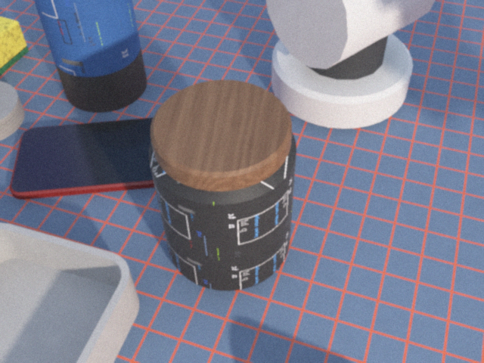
**Question:** Does the phone at (x=82, y=159) sit beyond the 630 mm mark from the camera?
[A] No
[B] Yes
**Answer:** [A]

**Question:** How far are the spot at pixel (x=282, y=206) and the phone at (x=82, y=159) from each other?
[A] 331 mm
[B] 195 mm
**Answer:** [B]

**Question:** What's the difference between how far the spot at pixel (x=368, y=69) is and how far the spot at pixel (x=217, y=84) is from the camera?
[A] 27 mm
[B] 58 mm
[C] 12 mm
[D] 127 mm
**Answer:** [D]

